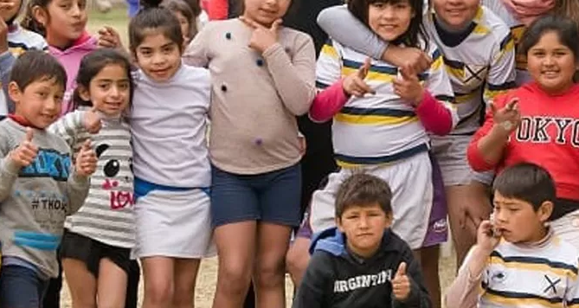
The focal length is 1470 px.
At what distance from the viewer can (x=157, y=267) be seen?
218 inches

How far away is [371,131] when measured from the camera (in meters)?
5.45

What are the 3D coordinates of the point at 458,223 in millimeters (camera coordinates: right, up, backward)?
(643, -266, -5601)

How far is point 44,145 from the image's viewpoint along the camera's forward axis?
518cm

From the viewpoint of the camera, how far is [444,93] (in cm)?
547

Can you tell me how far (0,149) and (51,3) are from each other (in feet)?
3.10

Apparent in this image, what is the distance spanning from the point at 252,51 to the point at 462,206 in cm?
99

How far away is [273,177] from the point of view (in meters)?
5.62

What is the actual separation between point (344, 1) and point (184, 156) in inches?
37.5

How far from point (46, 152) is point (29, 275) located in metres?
0.43

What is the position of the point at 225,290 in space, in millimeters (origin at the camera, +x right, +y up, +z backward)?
(-238, -509, -5566)

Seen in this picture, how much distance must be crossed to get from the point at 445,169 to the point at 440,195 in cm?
11

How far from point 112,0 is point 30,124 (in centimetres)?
4649

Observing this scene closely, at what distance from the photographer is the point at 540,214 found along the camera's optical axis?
197 inches

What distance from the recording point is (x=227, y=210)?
5567 mm

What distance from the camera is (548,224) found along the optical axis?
16.8ft

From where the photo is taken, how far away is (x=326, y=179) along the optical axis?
577 cm

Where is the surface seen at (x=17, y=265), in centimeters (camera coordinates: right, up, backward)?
(-93, -38, -513)
